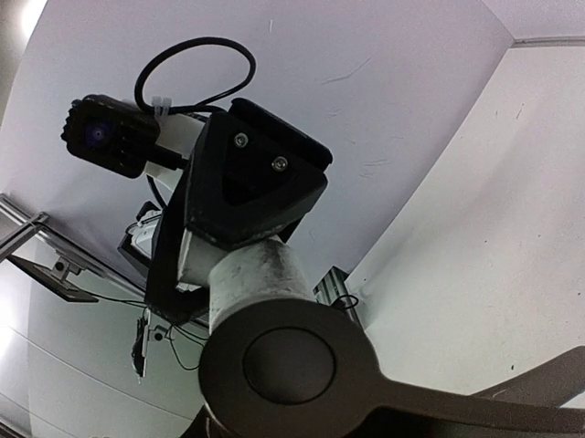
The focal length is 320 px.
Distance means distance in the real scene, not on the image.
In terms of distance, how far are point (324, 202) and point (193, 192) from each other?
0.600 m

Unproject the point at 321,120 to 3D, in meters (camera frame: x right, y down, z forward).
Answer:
(0.072, -0.202, 0.620)

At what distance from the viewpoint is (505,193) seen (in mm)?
422

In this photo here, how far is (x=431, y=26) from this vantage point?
545 mm

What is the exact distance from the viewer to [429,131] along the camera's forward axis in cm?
63.5

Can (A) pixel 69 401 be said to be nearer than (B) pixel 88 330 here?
No

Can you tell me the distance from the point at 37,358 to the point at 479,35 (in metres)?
2.470

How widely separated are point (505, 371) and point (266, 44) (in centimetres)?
66.7

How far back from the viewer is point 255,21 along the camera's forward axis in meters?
0.534

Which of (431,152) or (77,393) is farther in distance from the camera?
(77,393)

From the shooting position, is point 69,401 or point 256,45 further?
point 69,401

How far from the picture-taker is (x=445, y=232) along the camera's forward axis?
20.29 inches

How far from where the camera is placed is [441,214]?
55.0cm

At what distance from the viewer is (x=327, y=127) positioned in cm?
62.6

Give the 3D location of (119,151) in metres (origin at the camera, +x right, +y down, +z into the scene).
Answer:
(-0.096, -0.040, 0.162)

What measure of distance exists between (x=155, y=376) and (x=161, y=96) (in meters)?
1.442

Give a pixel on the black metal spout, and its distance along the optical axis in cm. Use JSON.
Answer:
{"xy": [297, 365], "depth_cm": 4.8}

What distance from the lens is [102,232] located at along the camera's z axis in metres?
0.685
